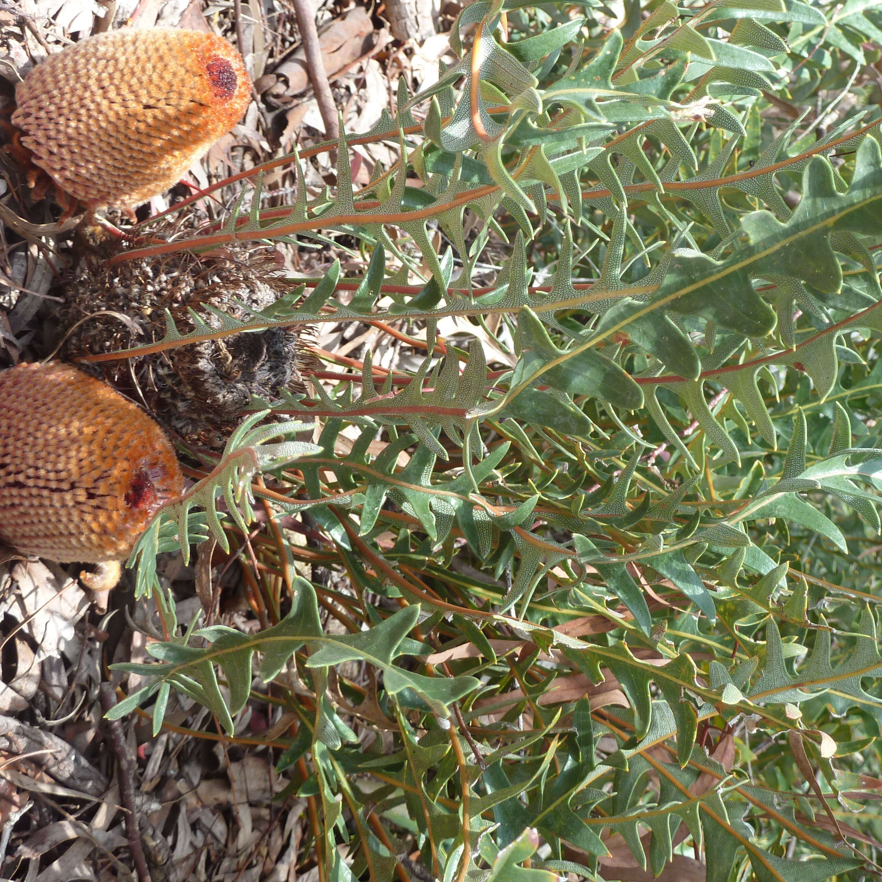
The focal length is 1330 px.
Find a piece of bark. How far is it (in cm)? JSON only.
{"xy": [333, 49], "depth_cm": 75.6}
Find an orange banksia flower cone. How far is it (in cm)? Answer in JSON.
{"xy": [129, 110], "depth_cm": 54.0}
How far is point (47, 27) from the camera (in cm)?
58.6
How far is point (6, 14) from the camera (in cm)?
56.8
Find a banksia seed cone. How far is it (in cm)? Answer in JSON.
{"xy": [196, 367], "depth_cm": 56.0}
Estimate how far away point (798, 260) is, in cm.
38.9
